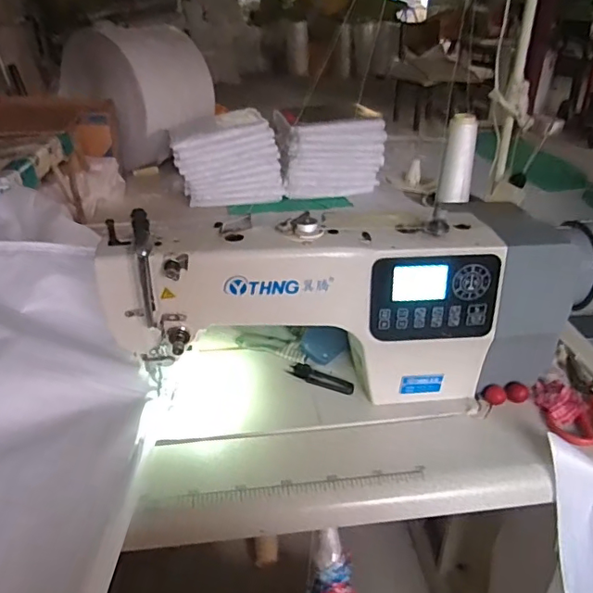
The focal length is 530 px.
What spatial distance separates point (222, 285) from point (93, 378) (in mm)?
239

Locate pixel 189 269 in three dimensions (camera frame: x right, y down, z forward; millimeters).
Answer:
(-115, -29, 568)

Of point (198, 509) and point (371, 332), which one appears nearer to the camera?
point (198, 509)

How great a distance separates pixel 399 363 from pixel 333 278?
0.190 m

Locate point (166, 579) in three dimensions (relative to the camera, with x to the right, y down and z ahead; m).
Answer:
(-0.299, 0.650, 1.211)

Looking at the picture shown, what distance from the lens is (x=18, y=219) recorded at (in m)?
1.800

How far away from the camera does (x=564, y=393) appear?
0.689m

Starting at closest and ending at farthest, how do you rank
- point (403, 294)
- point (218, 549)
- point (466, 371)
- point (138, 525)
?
1. point (138, 525)
2. point (403, 294)
3. point (466, 371)
4. point (218, 549)

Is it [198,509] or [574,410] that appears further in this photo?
[574,410]

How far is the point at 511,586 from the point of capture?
90.8 cm

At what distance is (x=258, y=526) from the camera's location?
568mm

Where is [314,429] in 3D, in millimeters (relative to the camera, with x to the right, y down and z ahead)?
(22, 165, 653)

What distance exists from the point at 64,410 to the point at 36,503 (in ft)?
0.419

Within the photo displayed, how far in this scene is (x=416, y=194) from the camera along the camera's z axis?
1.149m

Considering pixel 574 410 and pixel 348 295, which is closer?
pixel 348 295

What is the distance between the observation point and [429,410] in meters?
0.680

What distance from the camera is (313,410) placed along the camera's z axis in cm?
68.1

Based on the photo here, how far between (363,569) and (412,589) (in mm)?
119

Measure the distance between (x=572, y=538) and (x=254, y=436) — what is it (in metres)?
0.390

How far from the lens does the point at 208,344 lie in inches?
31.60

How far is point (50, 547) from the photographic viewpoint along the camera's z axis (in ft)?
1.655

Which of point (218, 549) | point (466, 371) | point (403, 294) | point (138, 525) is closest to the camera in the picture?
point (138, 525)

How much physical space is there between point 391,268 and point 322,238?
0.084m
